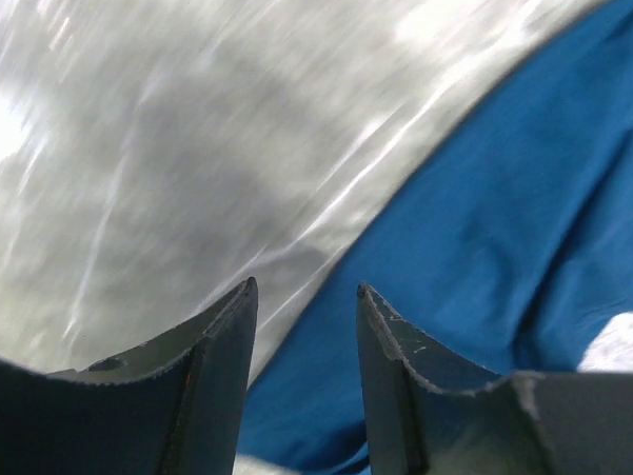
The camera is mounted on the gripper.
More than 400 mm between the camera and the spot at (565, 265)?
(1) Yes
(2) No
2
I'm checking: the spot at (234, 14) further than 200 mm from the camera?
(1) Yes
(2) No
2
Distance of the spot at (287, 7) from the lens?
(1) 612 mm
(2) 134 mm
(3) 369 mm
(4) 222 mm
2
Which has the lower depth value, the spot at (224, 83) or the spot at (253, 259)?
(1) the spot at (253, 259)
(2) the spot at (224, 83)
2
